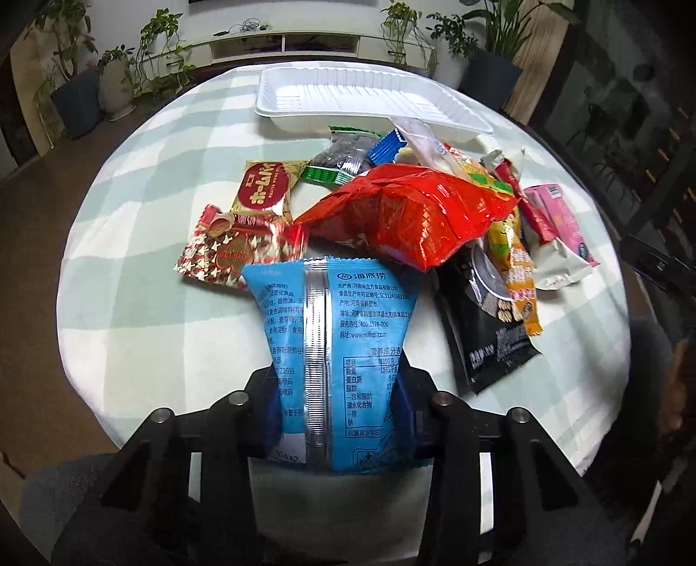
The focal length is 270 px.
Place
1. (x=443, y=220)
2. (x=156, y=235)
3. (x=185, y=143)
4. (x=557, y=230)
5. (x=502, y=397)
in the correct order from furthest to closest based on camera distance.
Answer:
(x=185, y=143) > (x=557, y=230) > (x=156, y=235) > (x=502, y=397) > (x=443, y=220)

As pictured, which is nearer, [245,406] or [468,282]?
[245,406]

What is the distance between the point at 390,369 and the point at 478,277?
0.072 m

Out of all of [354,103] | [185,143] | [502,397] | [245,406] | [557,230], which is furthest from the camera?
[354,103]

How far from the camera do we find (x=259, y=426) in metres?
0.070

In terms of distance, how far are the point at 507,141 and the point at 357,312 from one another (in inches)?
15.78

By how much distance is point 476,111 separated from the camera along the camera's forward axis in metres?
0.371

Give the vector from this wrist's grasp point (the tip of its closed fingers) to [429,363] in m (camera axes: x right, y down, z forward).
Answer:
(0.047, 0.010, 0.001)

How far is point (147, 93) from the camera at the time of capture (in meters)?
1.222

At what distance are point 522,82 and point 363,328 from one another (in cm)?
269.6

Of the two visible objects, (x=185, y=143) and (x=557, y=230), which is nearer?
(x=557, y=230)

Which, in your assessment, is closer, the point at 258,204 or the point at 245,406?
the point at 245,406

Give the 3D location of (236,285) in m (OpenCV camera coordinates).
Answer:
(-0.054, 0.004, 0.133)

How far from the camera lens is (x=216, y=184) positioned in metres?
0.184

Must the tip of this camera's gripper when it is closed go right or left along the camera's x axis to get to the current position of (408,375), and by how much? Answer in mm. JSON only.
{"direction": "right", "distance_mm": 25}

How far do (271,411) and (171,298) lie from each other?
0.325 feet

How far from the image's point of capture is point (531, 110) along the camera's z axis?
1608mm

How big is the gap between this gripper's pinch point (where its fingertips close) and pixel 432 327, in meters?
0.055

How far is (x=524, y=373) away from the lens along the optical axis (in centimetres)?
13.0

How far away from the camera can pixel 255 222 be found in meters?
0.145

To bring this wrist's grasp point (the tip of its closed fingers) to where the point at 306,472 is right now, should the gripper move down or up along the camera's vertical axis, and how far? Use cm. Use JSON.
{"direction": "down", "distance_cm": 5.2}

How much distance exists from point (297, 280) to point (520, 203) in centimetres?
19.3

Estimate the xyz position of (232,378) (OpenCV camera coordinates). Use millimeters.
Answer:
(-52, 48, 117)

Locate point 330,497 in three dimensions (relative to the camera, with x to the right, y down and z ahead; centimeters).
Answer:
(-0.4, 9.8, 9.1)

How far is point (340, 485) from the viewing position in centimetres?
9.5

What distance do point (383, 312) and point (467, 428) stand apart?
0.054 m

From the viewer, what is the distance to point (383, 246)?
11.5 cm
